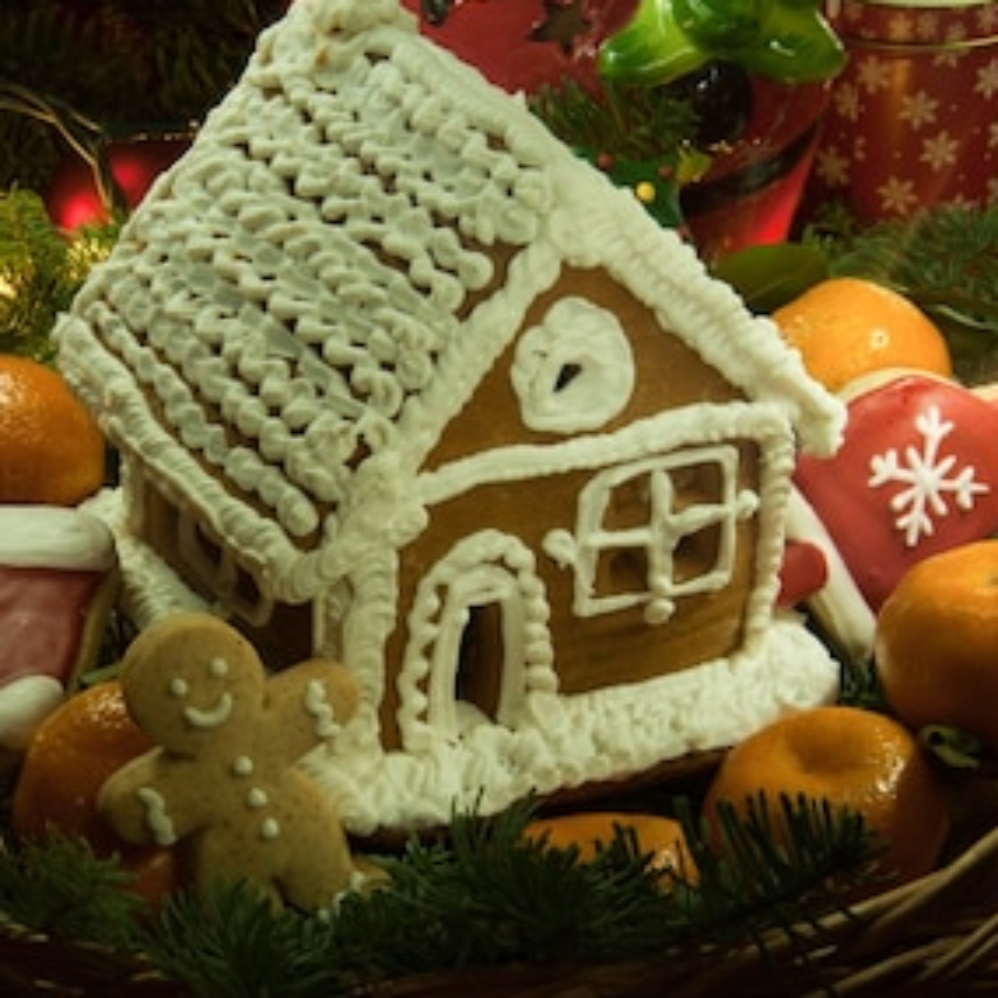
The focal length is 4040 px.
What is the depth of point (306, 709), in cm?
89.2
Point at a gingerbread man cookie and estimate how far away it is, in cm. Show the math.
Pixel: (232, 761)
Edge pixels: (162, 621), (309, 908)
Size in the image = √((309 - 162)² + (908 - 621)²) = 322 px
Real size ≈ 7.1 cm
Depth = focal length · real size / size in the image = 4040 · 7.1 / 322 = 89.1 cm
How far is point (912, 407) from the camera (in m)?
0.99
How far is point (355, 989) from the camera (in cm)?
85.3
